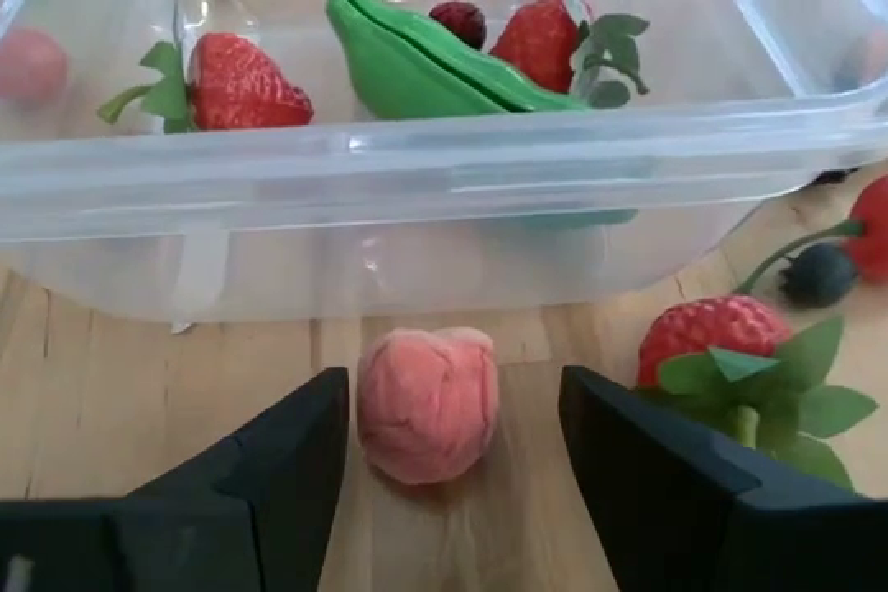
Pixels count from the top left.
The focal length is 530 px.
Q1. Between the green pea pod @ (443, 71) and the small pink round fruit @ (426, 405), which is nearer the lens?
A) the green pea pod
B) the small pink round fruit
A1. B)

Q2. To grasp the small pink round fruit @ (426, 405), what opening width is needed?
A) 2 inches
B) 3 inches
C) 1 inch
A2. C)

Q3. Give the 3D distance separating the small pink round fruit @ (426, 405) and the green pea pod @ (443, 71).
A) 3 inches
B) 6 inches
A3. A)

